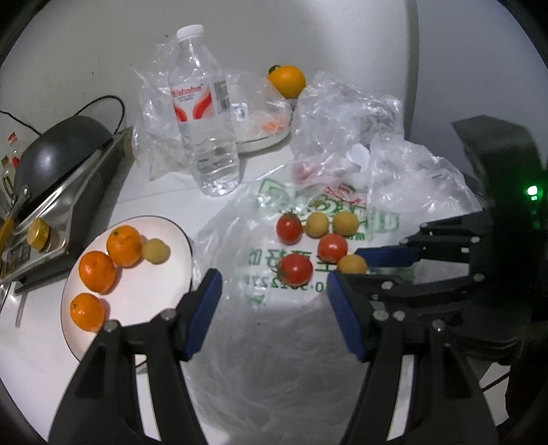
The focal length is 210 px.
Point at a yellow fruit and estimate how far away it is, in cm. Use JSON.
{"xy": [345, 221], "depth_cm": 19.9}
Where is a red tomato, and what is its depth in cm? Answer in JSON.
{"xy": [334, 246], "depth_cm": 17.6}
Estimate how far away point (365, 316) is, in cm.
7.4
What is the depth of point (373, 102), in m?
0.197
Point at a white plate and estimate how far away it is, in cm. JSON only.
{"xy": [147, 288], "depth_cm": 17.2}
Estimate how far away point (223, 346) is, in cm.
13.6
